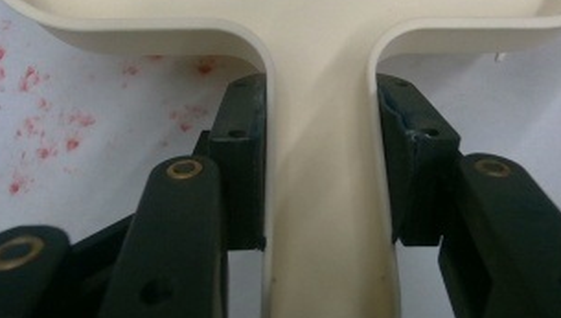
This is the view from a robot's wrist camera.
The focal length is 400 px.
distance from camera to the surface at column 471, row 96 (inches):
5.4
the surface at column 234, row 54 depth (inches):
4.3
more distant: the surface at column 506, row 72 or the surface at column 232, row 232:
surface at column 506, row 72
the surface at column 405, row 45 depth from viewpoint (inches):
4.0
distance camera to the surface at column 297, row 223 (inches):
4.0
